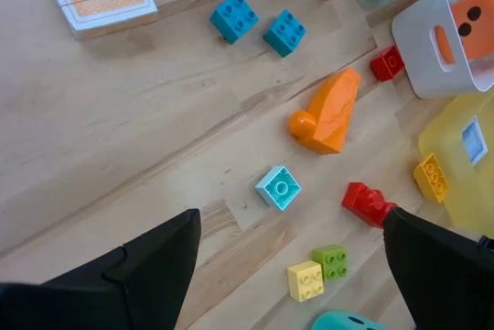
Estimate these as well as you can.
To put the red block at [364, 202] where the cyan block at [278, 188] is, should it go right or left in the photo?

left

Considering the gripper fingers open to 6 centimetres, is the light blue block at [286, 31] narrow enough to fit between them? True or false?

True

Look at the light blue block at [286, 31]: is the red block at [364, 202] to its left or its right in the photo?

right

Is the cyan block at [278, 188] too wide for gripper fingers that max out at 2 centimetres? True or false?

True

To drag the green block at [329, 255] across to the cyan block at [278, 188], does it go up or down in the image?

up

